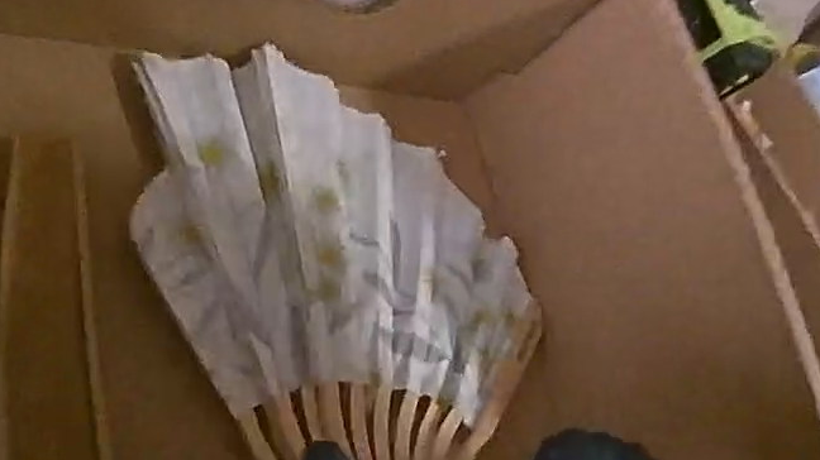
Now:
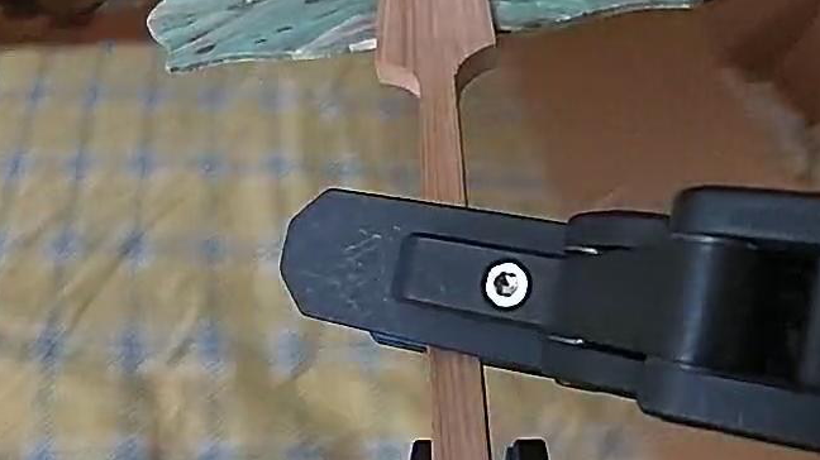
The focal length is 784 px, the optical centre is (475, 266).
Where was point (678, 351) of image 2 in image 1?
moved
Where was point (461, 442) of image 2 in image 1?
moved
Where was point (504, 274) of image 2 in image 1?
moved
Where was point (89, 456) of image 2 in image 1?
out of view
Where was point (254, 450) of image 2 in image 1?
out of view
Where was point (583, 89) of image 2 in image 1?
out of view
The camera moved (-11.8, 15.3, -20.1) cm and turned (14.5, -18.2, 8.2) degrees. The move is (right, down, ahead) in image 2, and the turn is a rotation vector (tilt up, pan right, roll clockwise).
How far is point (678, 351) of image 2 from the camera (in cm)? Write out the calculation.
Match in image 1: it moved, so can't triangulate
Depth ≈ 6.9 cm
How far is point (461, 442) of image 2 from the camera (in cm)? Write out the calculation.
Match in image 1: it moved, so can't triangulate
Depth ≈ 10.4 cm
